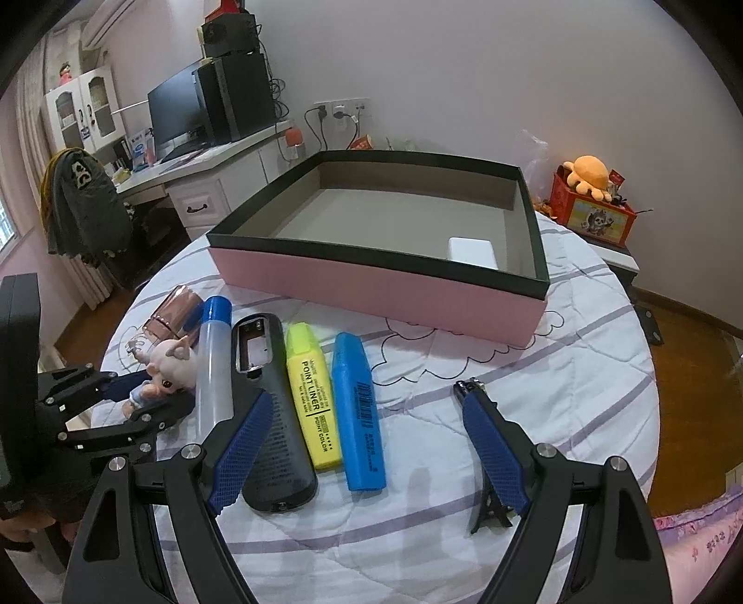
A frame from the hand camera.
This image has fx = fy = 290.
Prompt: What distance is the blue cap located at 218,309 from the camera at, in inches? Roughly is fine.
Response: 8 in.

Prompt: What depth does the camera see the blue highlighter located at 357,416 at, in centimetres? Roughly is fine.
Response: 15 cm.

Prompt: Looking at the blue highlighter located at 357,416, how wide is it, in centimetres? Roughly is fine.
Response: 2 cm.

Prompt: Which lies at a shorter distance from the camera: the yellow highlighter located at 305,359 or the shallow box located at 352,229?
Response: The yellow highlighter.

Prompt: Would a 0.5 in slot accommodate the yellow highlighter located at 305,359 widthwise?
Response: No.

